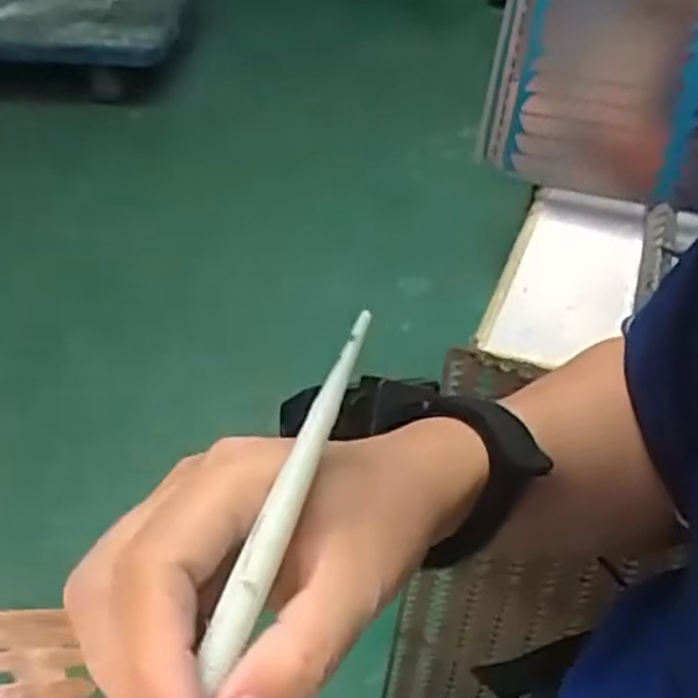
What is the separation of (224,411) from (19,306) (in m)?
0.403

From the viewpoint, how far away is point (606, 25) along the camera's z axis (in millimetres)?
795

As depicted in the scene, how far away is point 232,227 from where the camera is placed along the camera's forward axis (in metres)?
1.386

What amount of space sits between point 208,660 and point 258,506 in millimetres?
40

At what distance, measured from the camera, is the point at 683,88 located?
2.619 ft

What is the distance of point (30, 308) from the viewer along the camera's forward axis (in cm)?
139.9

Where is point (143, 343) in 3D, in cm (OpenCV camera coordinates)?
(-35.8, -1.0, 147.0)

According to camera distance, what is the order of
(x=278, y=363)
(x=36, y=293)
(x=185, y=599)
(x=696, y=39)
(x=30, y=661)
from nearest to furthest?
(x=185, y=599)
(x=30, y=661)
(x=696, y=39)
(x=36, y=293)
(x=278, y=363)

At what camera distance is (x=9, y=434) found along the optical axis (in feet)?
4.791

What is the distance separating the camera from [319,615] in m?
0.213

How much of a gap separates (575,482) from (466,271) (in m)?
1.148

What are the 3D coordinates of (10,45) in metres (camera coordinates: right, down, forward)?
(-0.741, -0.665, 1.841)

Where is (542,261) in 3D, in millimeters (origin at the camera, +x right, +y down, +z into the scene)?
(179, -81, 796)

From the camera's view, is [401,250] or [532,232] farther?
[401,250]

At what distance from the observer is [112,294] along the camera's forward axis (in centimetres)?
141.7

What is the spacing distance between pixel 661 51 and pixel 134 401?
1.053 meters

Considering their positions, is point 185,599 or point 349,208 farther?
point 349,208

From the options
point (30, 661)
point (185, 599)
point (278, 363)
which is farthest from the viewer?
point (278, 363)

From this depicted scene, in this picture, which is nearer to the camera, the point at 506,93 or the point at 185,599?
the point at 185,599

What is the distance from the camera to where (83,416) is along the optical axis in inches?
59.47

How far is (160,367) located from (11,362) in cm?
25.0

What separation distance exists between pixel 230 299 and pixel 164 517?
1257mm

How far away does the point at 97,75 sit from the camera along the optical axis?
1.874m
